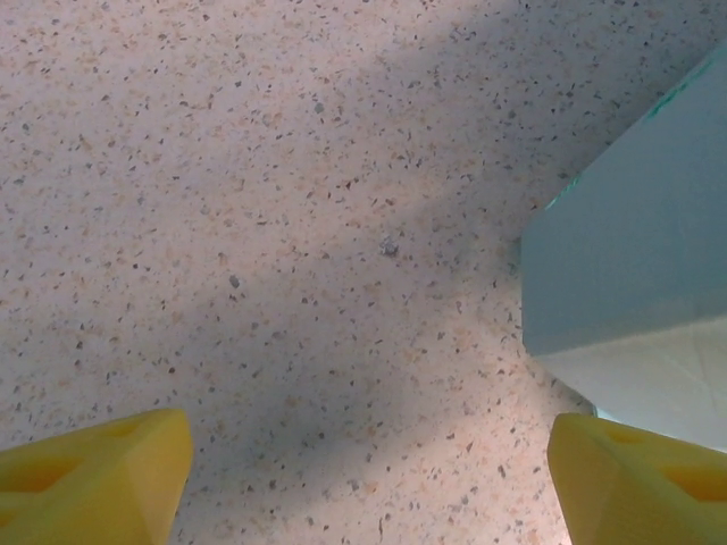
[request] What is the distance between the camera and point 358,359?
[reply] From the lens, point 358,359 is about 171 mm away.
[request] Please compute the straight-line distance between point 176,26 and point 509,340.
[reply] The segment joining point 176,26 and point 509,340 has a length of 206 mm.
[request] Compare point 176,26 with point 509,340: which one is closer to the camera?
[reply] In this photo, of point 176,26 and point 509,340, the one closer to the camera is point 509,340.
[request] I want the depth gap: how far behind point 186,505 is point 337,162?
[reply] The extra depth of point 337,162 over point 186,505 is 32 mm.
